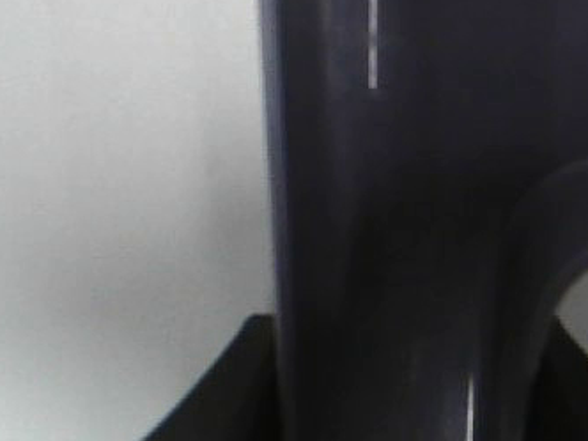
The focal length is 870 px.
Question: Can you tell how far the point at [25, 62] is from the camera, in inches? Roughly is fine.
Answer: 5 inches

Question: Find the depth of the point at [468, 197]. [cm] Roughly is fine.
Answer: 13 centimetres

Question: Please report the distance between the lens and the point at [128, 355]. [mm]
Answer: 146 millimetres

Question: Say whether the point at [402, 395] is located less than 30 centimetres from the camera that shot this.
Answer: Yes

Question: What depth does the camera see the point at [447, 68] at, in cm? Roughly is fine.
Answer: 12 centimetres

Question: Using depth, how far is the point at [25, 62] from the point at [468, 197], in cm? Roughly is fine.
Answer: 7 centimetres

